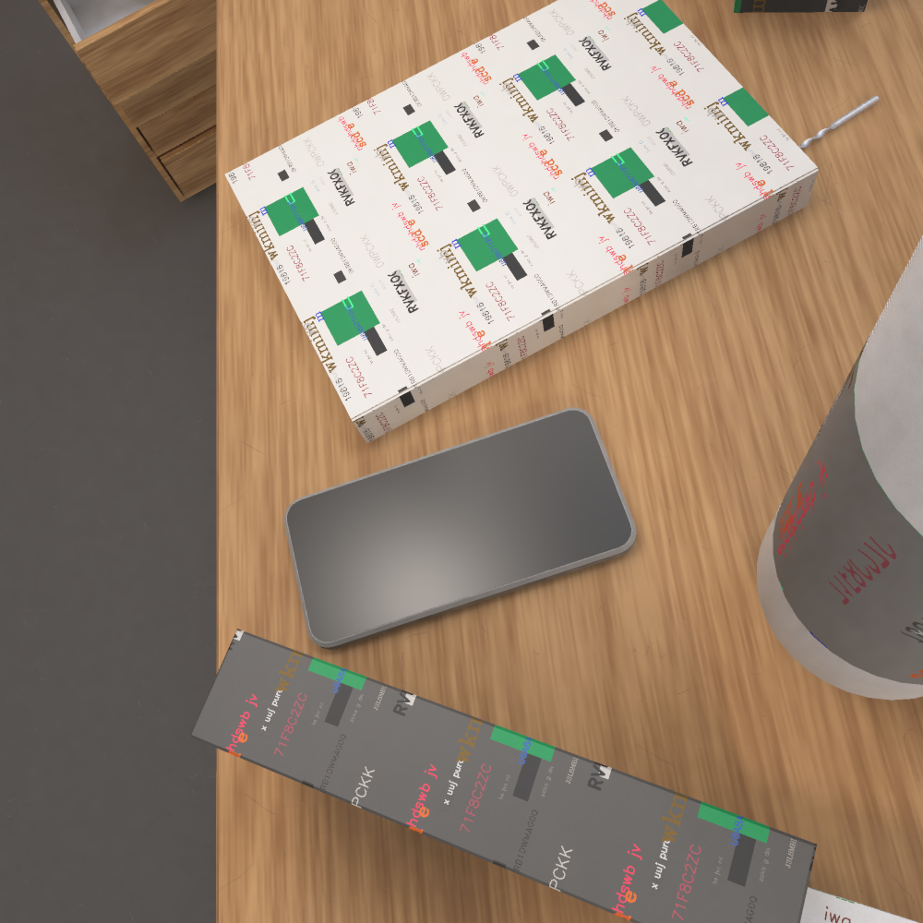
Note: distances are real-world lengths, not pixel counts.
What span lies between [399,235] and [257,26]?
20.2 centimetres

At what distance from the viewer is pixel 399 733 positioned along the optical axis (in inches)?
10.24

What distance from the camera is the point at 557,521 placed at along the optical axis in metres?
0.359

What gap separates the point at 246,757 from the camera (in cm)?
26.5

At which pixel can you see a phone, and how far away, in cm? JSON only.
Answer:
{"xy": [456, 528], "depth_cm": 36.5}

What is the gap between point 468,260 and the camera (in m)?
0.394

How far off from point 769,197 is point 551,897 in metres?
0.299

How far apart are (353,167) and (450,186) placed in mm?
52

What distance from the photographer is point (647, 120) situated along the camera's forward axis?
0.407 meters

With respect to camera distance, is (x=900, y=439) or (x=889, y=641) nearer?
(x=900, y=439)

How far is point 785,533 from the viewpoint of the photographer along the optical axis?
0.287 meters

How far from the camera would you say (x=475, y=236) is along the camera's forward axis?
0.398 metres

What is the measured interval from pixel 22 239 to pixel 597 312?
139.8cm

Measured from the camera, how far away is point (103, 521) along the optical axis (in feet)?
4.138

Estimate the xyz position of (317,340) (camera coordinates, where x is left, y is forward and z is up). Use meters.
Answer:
(0.065, 0.391, 0.054)

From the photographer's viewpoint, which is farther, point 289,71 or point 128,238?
point 128,238

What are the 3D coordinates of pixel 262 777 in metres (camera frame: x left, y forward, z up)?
(0.079, 0.348, -0.126)

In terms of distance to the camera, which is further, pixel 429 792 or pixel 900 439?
pixel 429 792

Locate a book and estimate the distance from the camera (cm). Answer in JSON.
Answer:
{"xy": [512, 199], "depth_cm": 40.3}
